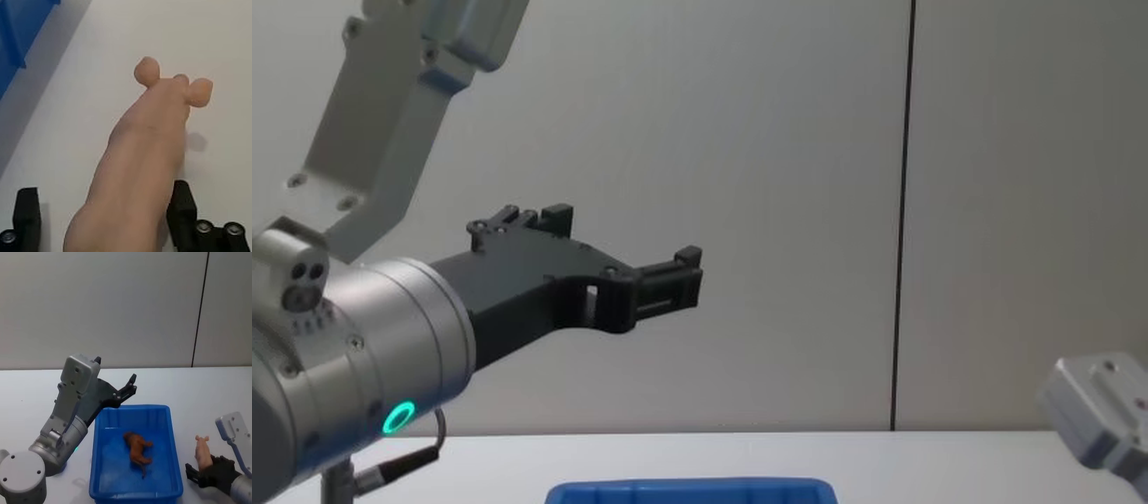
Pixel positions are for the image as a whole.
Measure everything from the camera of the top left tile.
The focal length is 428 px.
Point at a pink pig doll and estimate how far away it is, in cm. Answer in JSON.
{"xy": [131, 168], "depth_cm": 14.0}
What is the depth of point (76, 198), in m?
0.189
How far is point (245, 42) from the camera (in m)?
0.233
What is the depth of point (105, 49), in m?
0.232
